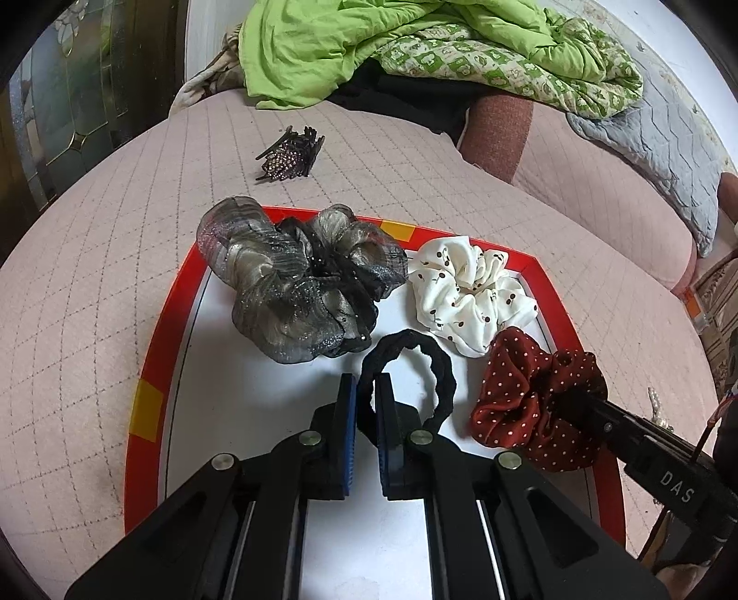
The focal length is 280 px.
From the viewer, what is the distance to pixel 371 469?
0.382ft

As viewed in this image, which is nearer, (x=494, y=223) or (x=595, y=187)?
(x=494, y=223)

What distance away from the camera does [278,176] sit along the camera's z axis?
0.24 m

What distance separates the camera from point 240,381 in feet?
0.41

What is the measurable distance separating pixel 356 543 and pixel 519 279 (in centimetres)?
24.1

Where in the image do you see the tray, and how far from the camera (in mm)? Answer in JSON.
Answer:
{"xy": [147, 378], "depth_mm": 94}

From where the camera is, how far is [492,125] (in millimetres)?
392

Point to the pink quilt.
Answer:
[92, 277]

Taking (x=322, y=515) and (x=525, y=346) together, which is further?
(x=525, y=346)

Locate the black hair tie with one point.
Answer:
(407, 376)

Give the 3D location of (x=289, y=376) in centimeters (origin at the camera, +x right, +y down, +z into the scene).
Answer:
(-3.8, 3.3, 13.4)

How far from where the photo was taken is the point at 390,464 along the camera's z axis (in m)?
0.07

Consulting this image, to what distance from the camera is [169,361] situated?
0.11m

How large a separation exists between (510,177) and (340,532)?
54.9 cm

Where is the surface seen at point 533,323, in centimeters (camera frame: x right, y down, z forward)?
(13.9, 1.2, 20.7)

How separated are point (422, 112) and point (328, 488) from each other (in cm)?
56.1

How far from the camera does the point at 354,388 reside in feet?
0.36

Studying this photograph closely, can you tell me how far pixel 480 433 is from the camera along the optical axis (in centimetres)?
12.0

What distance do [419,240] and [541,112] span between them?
0.44m

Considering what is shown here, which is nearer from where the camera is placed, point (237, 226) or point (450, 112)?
point (237, 226)
